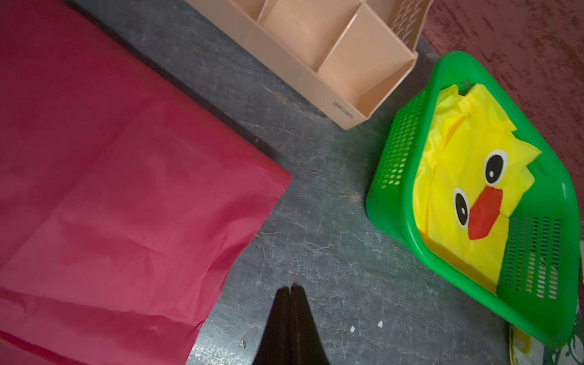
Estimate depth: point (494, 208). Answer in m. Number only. 0.355
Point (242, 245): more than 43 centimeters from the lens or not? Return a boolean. false
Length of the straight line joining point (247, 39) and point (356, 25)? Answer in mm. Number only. 124
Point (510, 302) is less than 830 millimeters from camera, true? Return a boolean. true
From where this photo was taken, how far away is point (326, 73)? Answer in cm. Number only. 28.9
